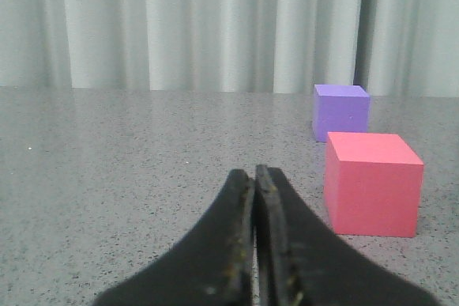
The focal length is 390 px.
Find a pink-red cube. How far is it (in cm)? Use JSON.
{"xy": [373, 170], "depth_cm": 27.9}
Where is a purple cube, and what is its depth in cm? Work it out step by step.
Location: (341, 105)
Edge pixels: (314, 113), (368, 113)
Span in the image = 368 - 314 = 54 px
Actual span ~ 6.5 cm
Depth = focal length * actual span / span in the image = 390 * 6.5 / 54 = 46.9 cm
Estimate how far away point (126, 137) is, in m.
0.485
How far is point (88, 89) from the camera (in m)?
0.719
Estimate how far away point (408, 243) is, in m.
0.287
